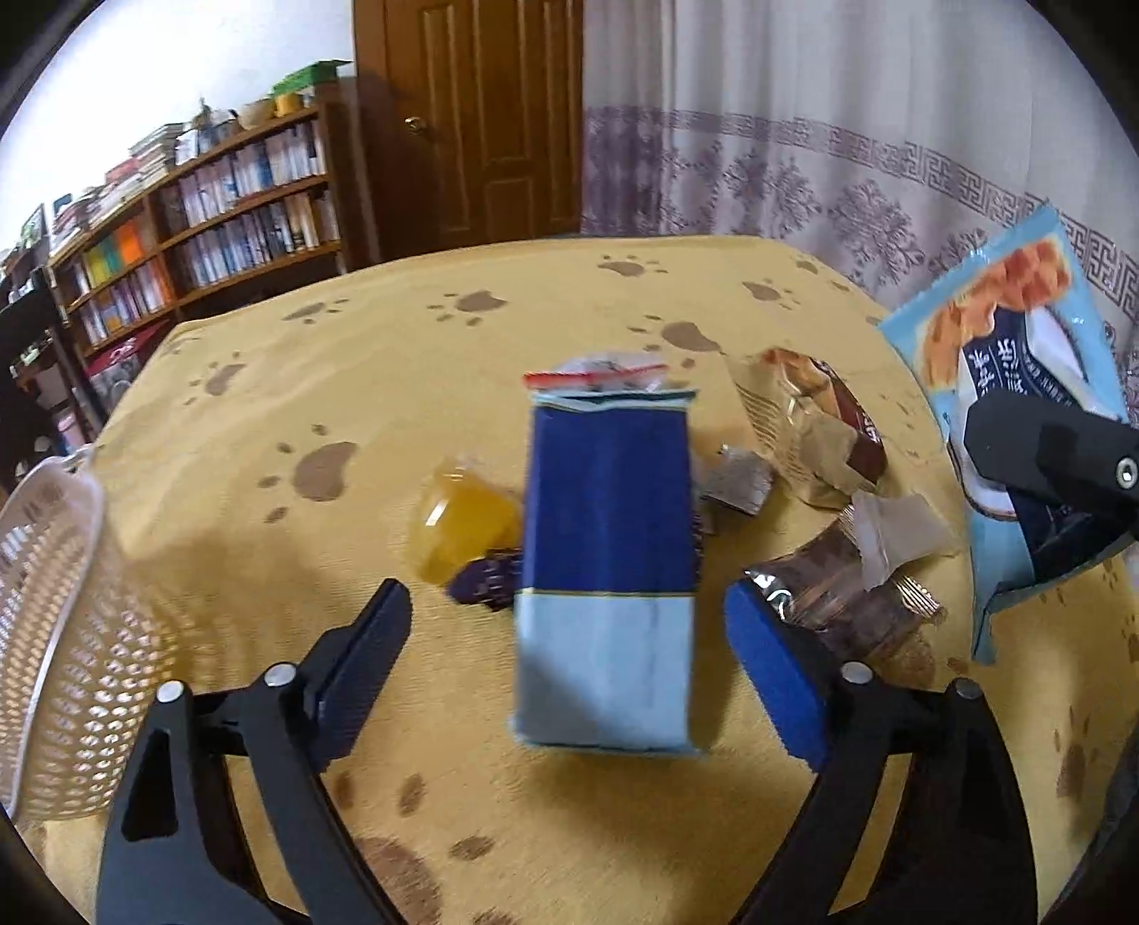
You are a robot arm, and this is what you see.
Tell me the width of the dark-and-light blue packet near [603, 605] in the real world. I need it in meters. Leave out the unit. 0.051
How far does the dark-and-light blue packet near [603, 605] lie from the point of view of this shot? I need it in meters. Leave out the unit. 0.122
